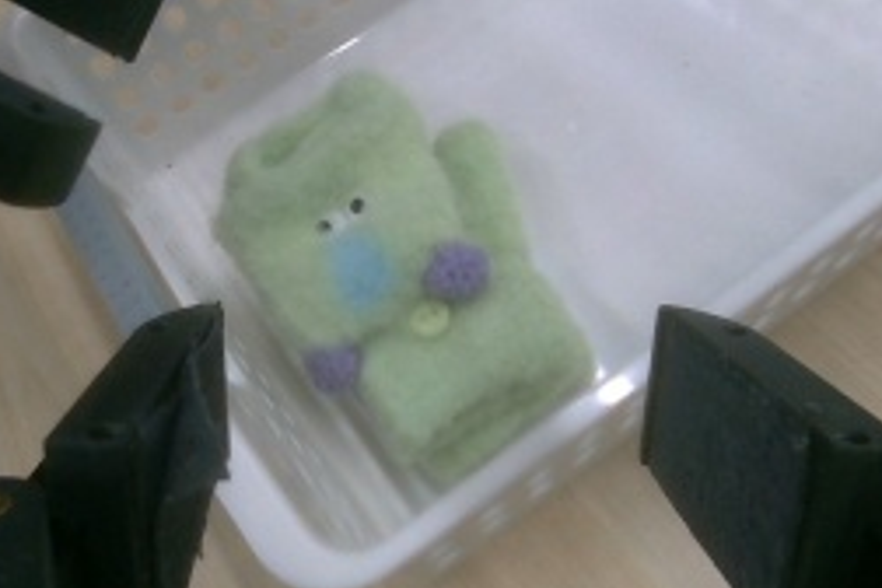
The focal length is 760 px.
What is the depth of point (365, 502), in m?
0.227
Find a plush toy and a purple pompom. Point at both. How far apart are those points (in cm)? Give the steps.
Plush toy: at (369, 222), depth ≈ 21.2 cm
Purple pompom: at (456, 278), depth ≈ 19.8 cm
Difference across the image ≈ 2.8 cm
Depth difference = 21.2 - 19.8 = 1.4 cm
Distance = √(difference across the image² + depth difference²) = √(2.8² + 1.4²) = 3.1 cm
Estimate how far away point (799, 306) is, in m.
0.217
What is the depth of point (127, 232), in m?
0.191
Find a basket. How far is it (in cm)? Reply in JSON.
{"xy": [750, 61], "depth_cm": 26.3}
